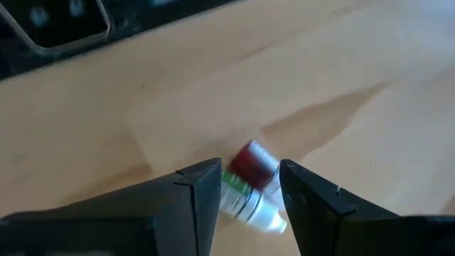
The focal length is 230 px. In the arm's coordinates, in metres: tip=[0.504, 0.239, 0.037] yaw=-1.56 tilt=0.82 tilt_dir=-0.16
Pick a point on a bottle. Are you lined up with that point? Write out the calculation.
Bottle: pixel (244, 203)
Going straight down, the gripper lands at: (242, 178)
Gap right in the picture ≈ -0.001 m
Gap up in the picture ≈ -0.014 m
Picture right, in the arm's axes = (cos(yaw), sin(yaw)) = (cos(-1.56), sin(-1.56)) = (0.011, -1.000)
Picture up, in the arm's axes = (-sin(yaw), cos(yaw)) = (1.000, 0.011)
Move = gap right × picture right + gap up × picture up = -0.001 × (0.011, -1.000) + (-0.014) × (1.000, 0.011) = (-0.014, 0.001) m
New position = tip + move = (0.504, 0.239) + (-0.014, 0.001) = (0.490, 0.240) m
Length of the move = √((-0.014)² + 0.001²) = 0.014 m
Lined up (within 0.02 m)? 0.014 < 0.02, so yes
